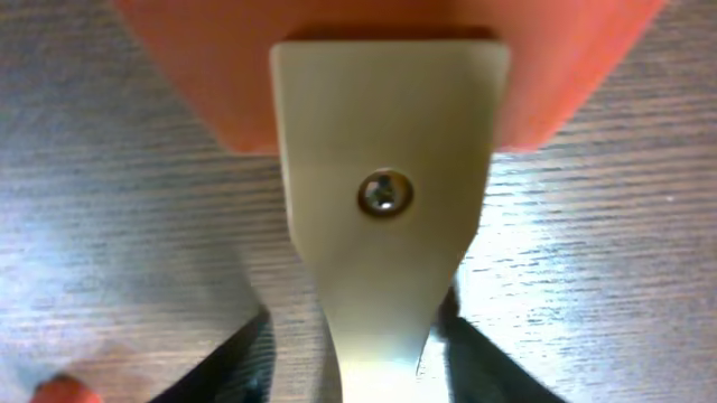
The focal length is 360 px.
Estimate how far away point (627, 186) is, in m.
0.080
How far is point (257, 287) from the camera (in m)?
0.090
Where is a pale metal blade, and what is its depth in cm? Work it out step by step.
Position in the image: (387, 269)
Opposite edges: (289, 221), (477, 221)
Size in pixels = 477 - 289 = 188 px
Real size ~ 3.2 cm
Depth = focal length * real size / size in pixels = 360 * 3.2 / 188 = 6.1 cm
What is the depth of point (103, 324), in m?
0.094
